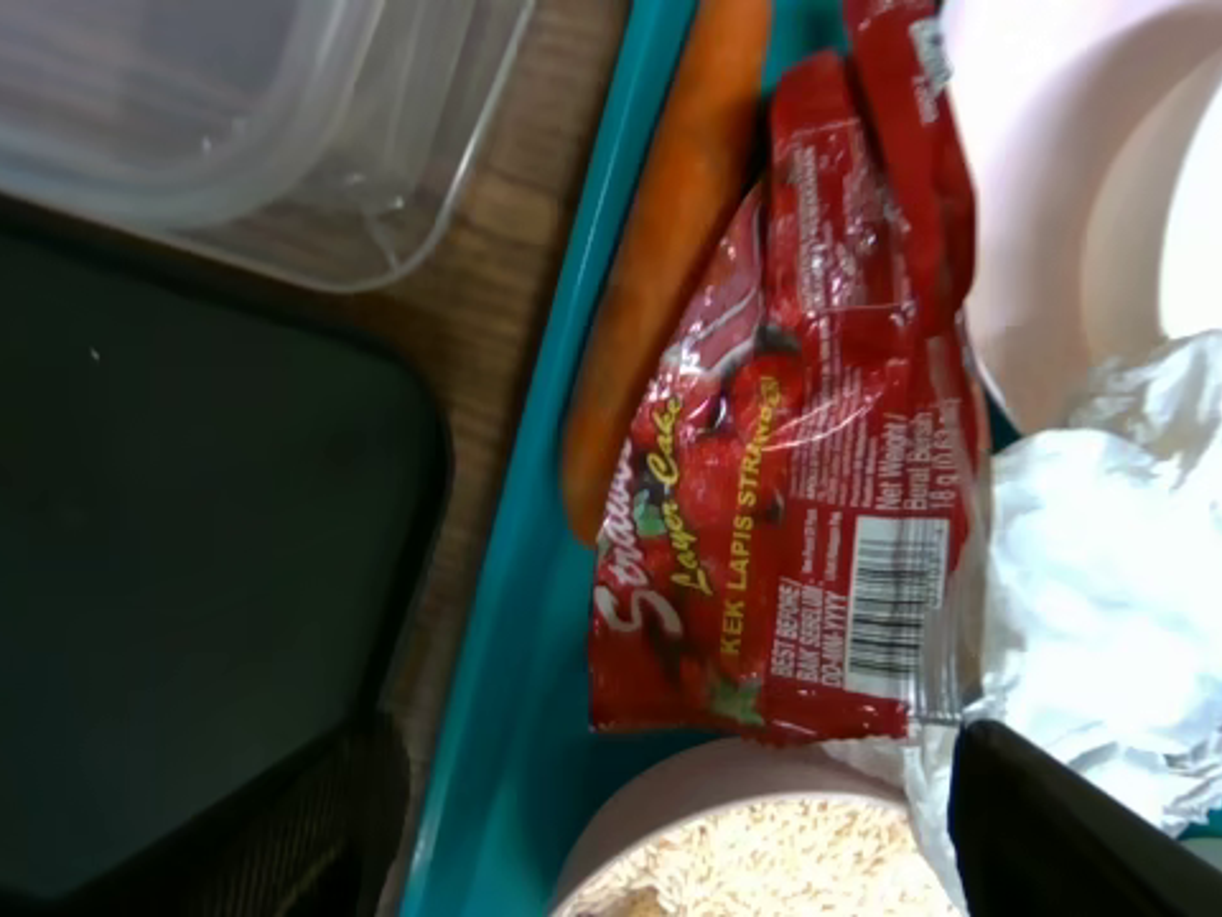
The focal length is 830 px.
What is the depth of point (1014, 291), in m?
0.19
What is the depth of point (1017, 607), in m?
0.14
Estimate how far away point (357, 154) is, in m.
0.17
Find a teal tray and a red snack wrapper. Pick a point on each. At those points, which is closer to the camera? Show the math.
Teal tray: pixel (523, 773), depth ≈ 20.1 cm
Red snack wrapper: pixel (790, 564), depth ≈ 15.4 cm
Depths: 15.4 < 20.1
Answer: red snack wrapper
